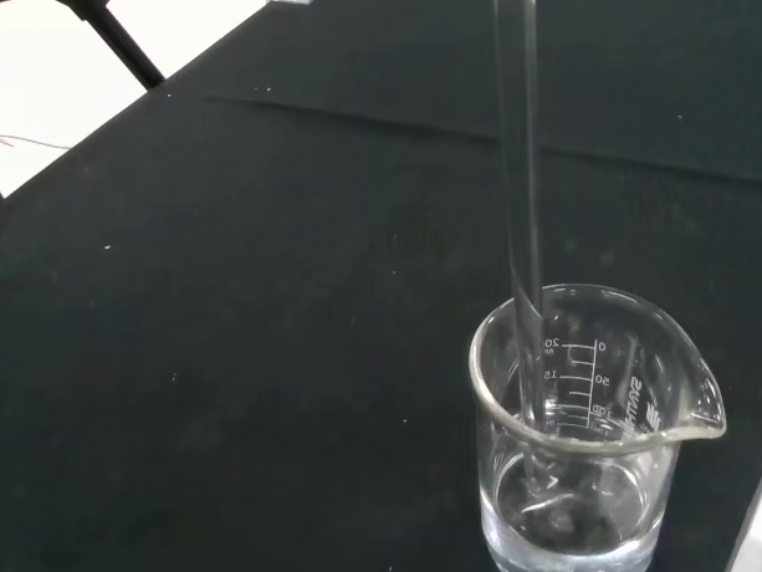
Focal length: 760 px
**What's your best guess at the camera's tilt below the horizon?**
approx. 42°

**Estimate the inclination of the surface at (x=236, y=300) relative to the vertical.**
approx. 90°

